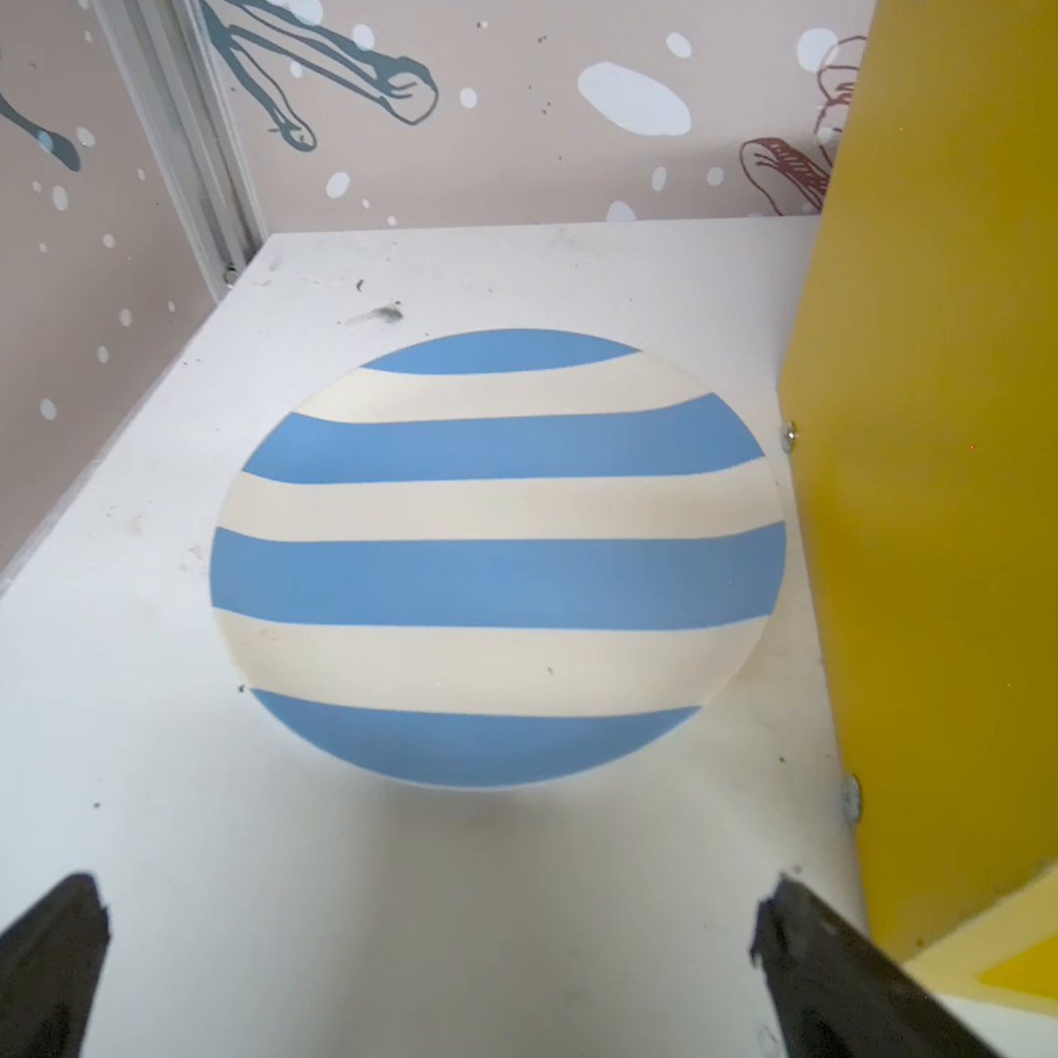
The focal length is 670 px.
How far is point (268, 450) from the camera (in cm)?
28.3
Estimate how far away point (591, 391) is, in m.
0.285
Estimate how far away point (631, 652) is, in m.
0.204
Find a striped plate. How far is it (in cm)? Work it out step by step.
Location: (498, 551)
Edge pixels: (230, 647), (766, 468)
Size in the image = √((766 − 230)² + (647 − 468)²) = 565 px
Actual size ≈ 19.4 cm
Depth = focal length × actual size / size in the image = 670 × 19.4 / 565 = 23.0 cm
